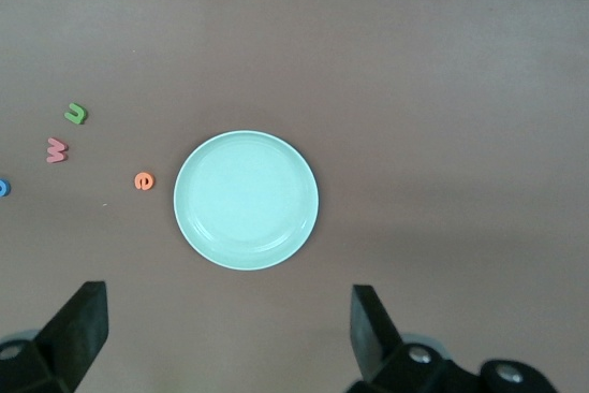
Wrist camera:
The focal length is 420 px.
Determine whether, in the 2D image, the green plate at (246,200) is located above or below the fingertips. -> Above.
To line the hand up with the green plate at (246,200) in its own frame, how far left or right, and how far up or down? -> 0.005 metres left, 0.071 metres down.
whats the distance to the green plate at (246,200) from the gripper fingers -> About 0.427 metres.
